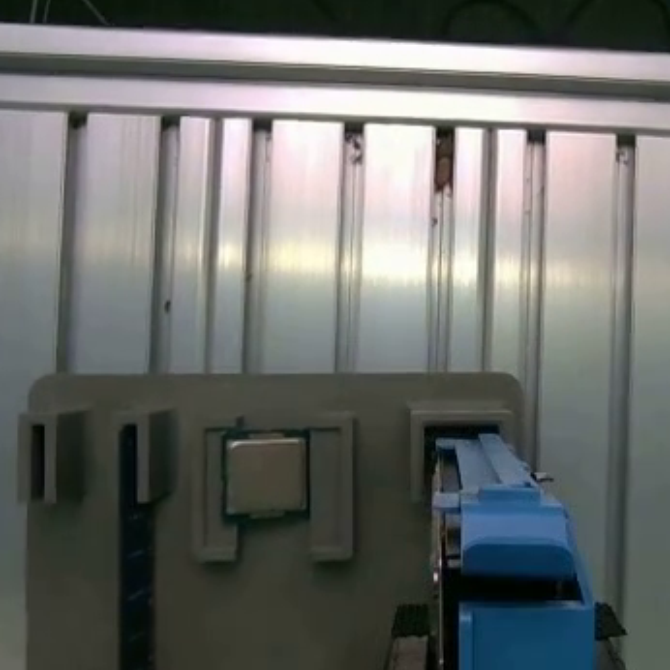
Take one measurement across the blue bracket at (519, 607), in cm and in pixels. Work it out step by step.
Actual size ≈ 2.1 cm
Edge pixels: (459, 613), (594, 601)
Apparent size = √((594 − 459)² + (613 − 601)²) = 136 px
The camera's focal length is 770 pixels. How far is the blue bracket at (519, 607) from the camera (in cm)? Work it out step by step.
Depth = focal length × actual size ÷ apparent size = 770 × 2.1 ÷ 136 = 11.9 cm
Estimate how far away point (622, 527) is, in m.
0.336
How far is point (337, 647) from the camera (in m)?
0.319
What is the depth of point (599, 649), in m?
0.132
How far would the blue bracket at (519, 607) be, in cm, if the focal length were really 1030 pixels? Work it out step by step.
Depth = focal length × actual size ÷ apparent size = 1030 × 2.1 ÷ 136 = 15.9 cm
